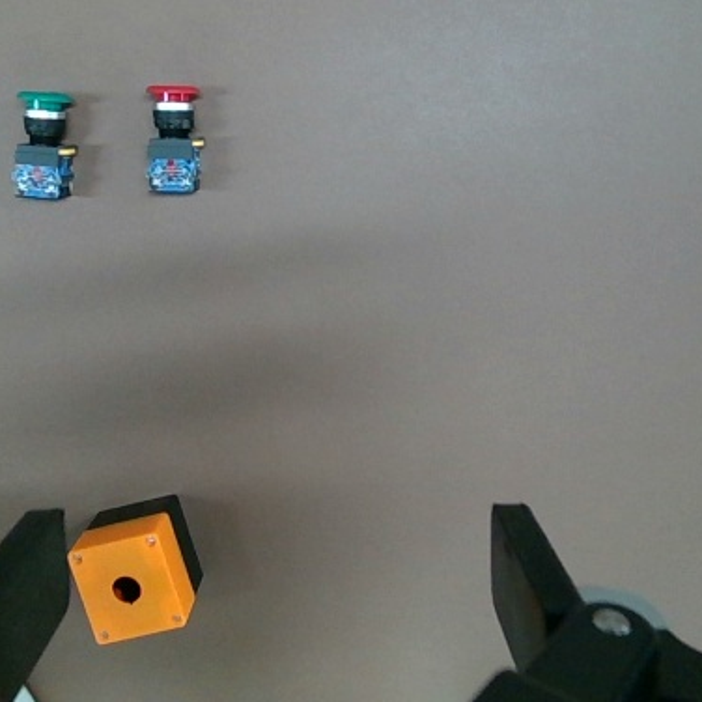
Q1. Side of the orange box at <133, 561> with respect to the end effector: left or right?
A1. left

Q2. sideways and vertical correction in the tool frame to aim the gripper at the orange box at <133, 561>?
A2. 13.0 cm left, 20.8 cm down

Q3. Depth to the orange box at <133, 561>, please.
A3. 53.4 cm

